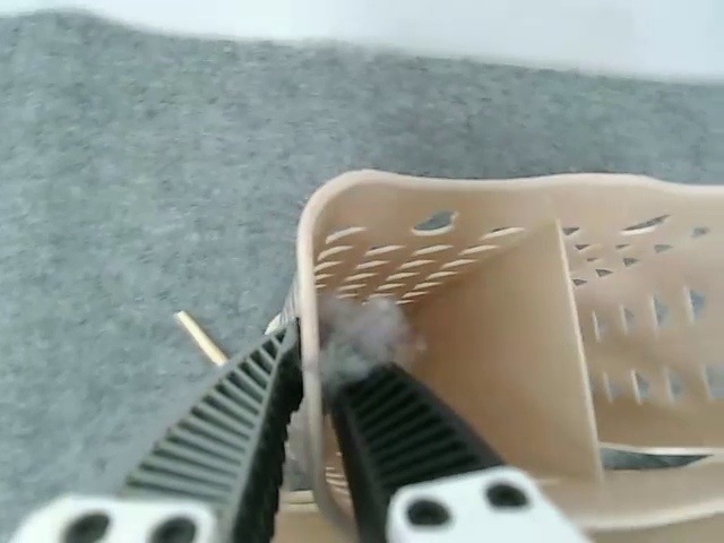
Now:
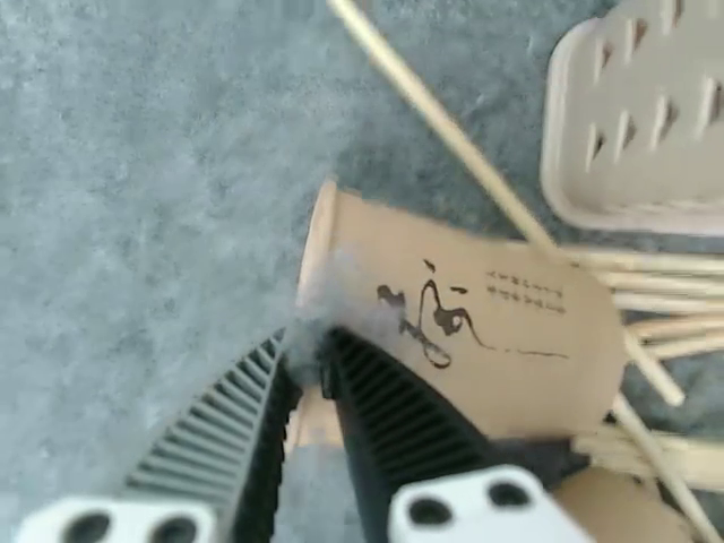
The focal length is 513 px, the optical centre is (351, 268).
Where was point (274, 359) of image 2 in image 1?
on the gripper
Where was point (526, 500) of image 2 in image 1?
on the gripper
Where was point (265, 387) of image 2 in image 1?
on the gripper
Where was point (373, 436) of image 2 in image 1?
on the gripper
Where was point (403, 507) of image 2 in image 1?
on the gripper
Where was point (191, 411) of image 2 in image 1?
on the gripper
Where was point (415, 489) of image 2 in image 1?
on the gripper
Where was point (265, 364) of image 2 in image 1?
on the gripper
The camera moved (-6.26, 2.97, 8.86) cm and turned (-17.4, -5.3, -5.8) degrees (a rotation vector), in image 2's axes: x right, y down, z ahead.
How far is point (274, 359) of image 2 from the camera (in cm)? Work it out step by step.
Same point in image 1: it moves with the camera, so can't triangulate
Estimated depth ~ 11.7 cm
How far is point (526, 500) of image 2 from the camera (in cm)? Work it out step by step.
Same point in image 1: it moves with the camera, so can't triangulate
Estimated depth ~ 7.6 cm
